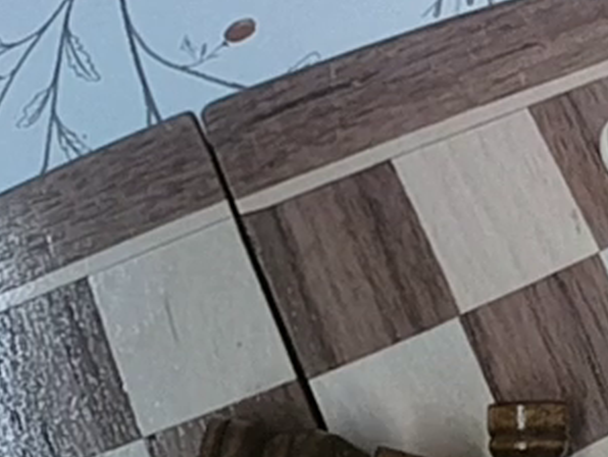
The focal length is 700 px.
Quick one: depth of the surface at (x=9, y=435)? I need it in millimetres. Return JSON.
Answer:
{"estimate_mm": 114}
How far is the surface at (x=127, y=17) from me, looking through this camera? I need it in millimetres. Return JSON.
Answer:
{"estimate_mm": 165}
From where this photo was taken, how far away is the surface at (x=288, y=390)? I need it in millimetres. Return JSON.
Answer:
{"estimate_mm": 115}
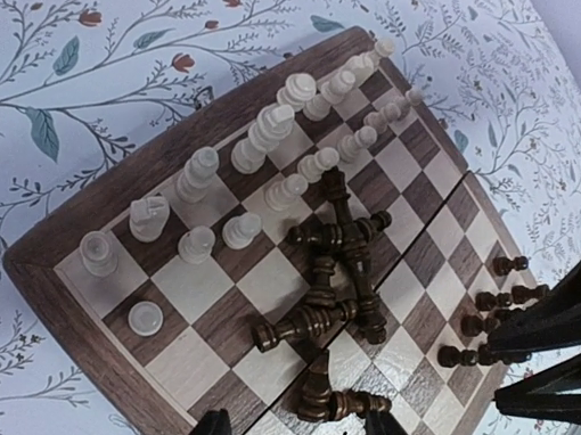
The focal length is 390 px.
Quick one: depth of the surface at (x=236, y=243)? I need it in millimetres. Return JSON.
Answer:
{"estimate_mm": 189}
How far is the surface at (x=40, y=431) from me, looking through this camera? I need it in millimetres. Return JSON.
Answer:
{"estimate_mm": 152}
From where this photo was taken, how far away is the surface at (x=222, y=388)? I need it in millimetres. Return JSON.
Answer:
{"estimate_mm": 175}
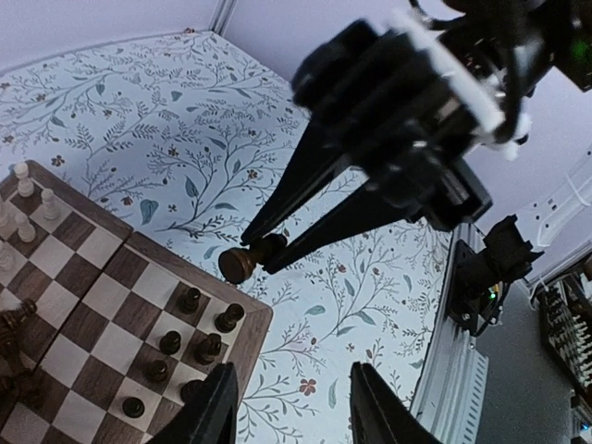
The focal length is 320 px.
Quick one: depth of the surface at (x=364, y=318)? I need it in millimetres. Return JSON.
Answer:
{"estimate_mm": 344}
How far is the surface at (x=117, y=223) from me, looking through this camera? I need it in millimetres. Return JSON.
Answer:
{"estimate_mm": 249}
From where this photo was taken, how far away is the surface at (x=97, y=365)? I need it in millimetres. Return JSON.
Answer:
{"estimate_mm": 175}
